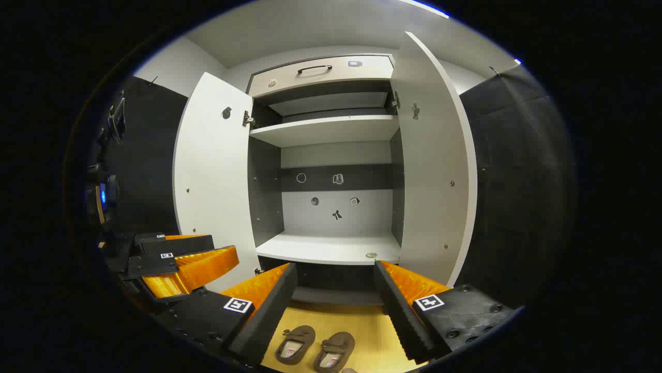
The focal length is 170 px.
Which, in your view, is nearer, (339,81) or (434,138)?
(434,138)

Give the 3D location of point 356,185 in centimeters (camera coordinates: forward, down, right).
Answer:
(69.1, -2.4, 10.0)

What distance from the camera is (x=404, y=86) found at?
303 mm

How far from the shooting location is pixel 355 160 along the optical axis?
0.688m

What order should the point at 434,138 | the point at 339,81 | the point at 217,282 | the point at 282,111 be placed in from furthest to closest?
the point at 282,111
the point at 339,81
the point at 217,282
the point at 434,138

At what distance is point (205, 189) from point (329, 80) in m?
0.503

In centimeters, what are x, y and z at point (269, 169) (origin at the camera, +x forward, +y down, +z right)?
(63.0, -9.9, -25.5)

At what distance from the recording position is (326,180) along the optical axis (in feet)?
2.329

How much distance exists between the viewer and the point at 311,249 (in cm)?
52.3

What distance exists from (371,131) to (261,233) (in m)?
0.575

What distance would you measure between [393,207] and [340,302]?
18.19 inches

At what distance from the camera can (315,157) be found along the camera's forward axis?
0.713 m

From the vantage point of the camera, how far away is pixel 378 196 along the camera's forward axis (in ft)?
2.226

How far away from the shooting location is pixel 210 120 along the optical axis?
11.89 inches

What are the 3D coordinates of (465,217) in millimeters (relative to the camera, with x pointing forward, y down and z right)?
(158, 38, 169)

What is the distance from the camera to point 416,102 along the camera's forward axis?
0.265m

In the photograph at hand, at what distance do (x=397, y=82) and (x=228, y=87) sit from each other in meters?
0.496

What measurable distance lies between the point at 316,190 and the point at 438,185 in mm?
544

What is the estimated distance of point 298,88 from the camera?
44.8 centimetres

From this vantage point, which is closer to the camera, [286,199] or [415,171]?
[415,171]

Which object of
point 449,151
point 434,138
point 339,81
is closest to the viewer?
point 449,151

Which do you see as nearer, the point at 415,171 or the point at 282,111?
the point at 415,171

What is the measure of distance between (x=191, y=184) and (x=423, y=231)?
510 millimetres
